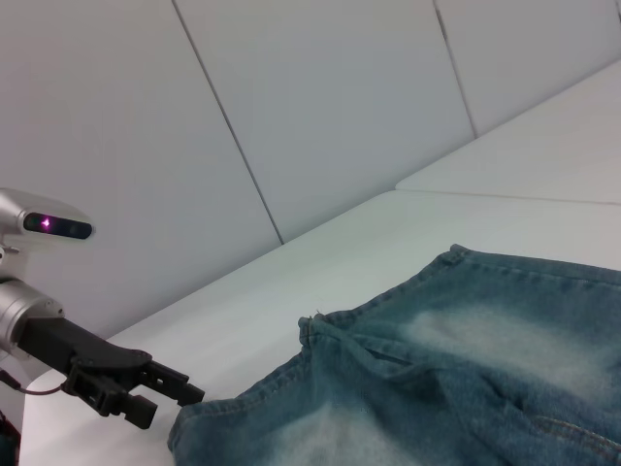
shorts position in the image = (456, 380)
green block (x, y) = Not in frame
nearest pick (the spot at (54, 270), the spot at (232, 427)) = The spot at (232, 427)
real distance the spot at (501, 120) to the spot at (493, 71) = 85 mm
